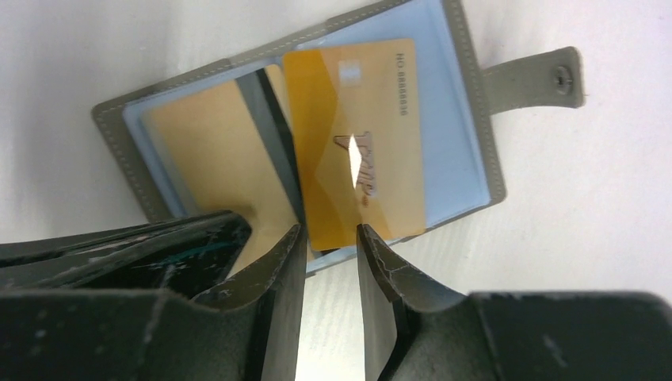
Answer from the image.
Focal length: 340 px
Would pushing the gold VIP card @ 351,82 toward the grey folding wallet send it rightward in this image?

yes

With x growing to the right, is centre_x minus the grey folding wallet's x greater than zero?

no

